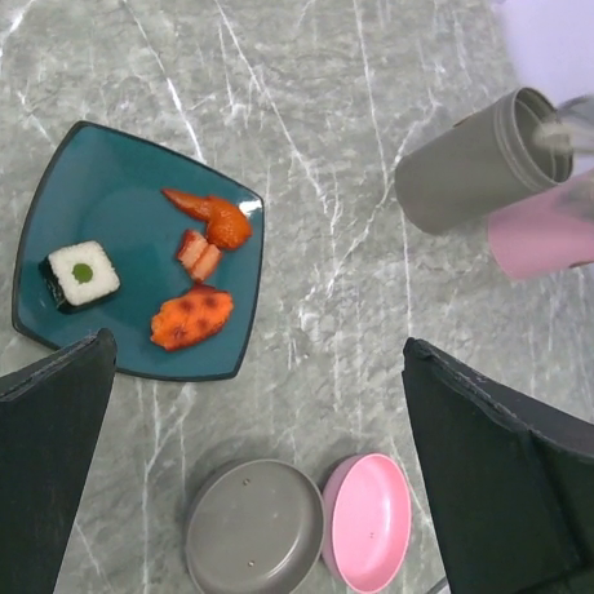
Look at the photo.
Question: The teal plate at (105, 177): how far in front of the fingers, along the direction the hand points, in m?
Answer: Looks like 0.231 m.

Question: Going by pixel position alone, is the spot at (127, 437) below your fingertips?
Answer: Yes.

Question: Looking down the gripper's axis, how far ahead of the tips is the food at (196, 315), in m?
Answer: 0.149 m from the fingertips.

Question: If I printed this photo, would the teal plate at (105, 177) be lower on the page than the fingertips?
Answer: No.

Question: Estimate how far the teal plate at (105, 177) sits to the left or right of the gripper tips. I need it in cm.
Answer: Just about 13.0 cm left.

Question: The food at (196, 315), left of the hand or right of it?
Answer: Hmm, left.

